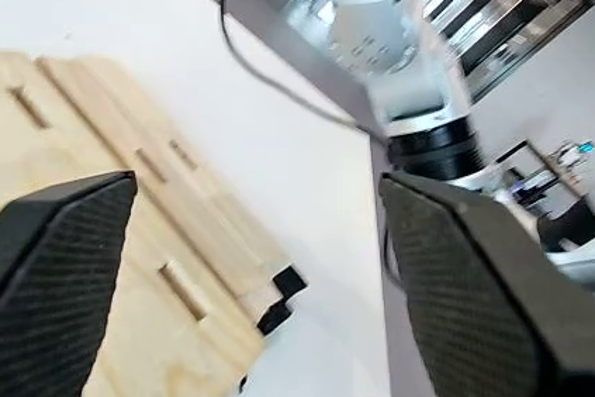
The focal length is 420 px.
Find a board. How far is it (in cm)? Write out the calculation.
Pixel: (192, 194)
Endpoints: (79, 59), (282, 302)
Span in pixels = √((282 − 79)² + (302 − 59)²) = 317 px
Physical span ≈ 22.6 cm
Depth = focal length × physical span ÷ span in pixels = 420 × 22.6 ÷ 317 = 29.9 cm
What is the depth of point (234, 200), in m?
0.32
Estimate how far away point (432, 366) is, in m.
0.08
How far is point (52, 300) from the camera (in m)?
0.07
